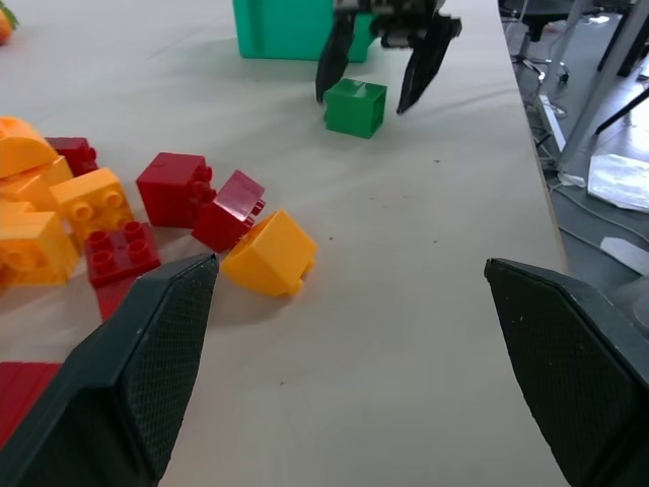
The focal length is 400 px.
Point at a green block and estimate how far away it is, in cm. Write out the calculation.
Location: (356, 107)
Endpoints: (324, 102), (383, 113)
Apparent size = sqrt((383 - 324)**2 + (113 - 102)**2) = 60 px
Actual size ~ 4.6 cm
Distance from the camera = focal length * actual size / apparent size = 400 * 4.6 / 60 = 30.7 cm
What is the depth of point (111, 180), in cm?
21.0
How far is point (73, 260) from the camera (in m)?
0.20
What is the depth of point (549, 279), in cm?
7.9
